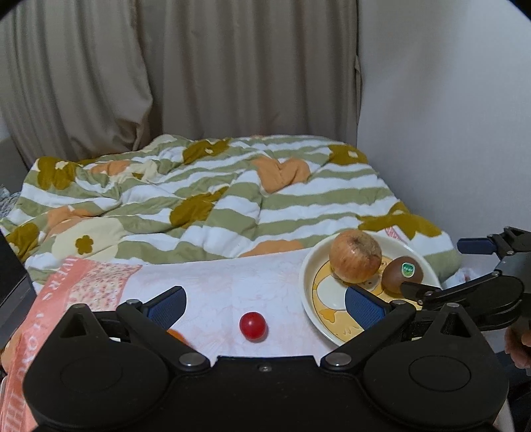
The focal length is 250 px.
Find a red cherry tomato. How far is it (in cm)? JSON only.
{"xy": [252, 326], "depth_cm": 26.7}
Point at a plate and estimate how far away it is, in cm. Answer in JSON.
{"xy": [307, 276], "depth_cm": 31.3}
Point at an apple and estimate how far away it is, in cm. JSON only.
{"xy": [355, 261], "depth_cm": 28.6}
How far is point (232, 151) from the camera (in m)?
1.057
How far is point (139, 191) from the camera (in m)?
0.815
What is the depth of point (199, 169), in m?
0.960
